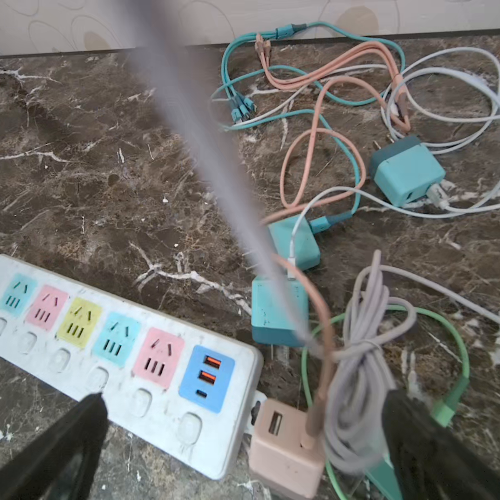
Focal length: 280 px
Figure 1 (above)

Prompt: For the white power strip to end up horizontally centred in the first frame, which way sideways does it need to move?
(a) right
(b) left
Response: a

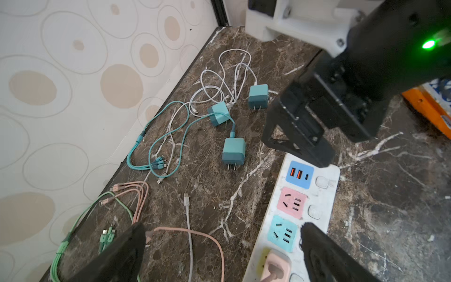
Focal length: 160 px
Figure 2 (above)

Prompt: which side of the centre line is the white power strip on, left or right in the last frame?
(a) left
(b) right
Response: b

